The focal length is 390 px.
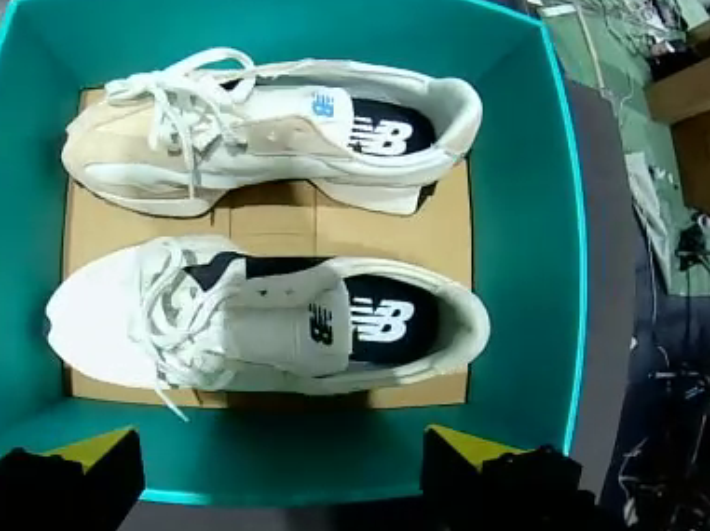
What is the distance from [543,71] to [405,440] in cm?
27.3

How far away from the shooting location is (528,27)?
0.756 feet

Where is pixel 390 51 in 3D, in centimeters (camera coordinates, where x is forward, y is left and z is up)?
(27.6, -3.4, 16.6)

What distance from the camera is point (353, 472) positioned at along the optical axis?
0.195 meters

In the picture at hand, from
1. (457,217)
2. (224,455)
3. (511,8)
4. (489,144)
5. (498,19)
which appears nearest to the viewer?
(224,455)

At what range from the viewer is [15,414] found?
171 millimetres

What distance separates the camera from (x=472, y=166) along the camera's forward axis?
0.345 m

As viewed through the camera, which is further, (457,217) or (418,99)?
(457,217)

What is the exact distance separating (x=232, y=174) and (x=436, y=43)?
0.184 meters

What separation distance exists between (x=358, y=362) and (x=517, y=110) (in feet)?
0.733

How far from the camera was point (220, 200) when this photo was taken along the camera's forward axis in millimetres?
294

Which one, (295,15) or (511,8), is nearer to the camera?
(295,15)

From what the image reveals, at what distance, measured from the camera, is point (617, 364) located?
1.344ft

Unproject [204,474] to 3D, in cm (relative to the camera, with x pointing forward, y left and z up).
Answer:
(17.5, 7.6, -11.0)

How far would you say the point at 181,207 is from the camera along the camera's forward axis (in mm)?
265

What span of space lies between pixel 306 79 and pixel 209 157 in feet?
0.260

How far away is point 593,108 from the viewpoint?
424 mm

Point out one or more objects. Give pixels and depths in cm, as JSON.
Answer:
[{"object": "beige shoe", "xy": [276, 136], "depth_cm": 20.1}, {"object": "white shoe", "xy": [263, 312], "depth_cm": 20.4}]
